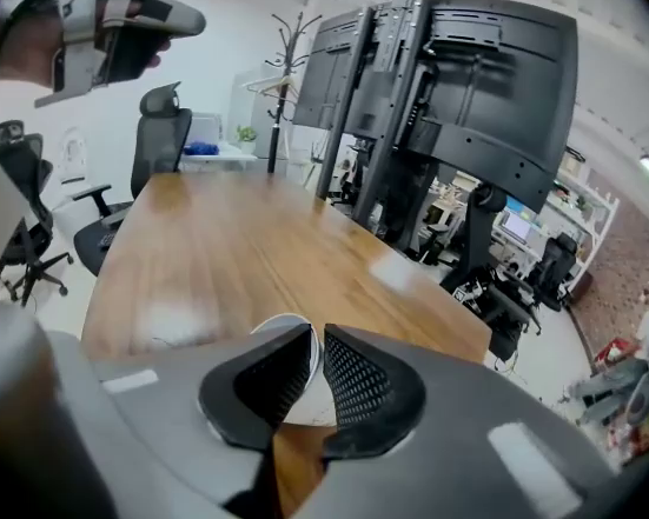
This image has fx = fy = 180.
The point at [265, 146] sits fifty-three inches from the camera.
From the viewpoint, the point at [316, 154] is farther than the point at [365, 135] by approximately fifty-six inches.
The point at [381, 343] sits three inches from the camera.
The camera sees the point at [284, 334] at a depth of four inches.
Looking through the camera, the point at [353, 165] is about seventy inches away.
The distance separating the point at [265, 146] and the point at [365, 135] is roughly forty-eight inches.
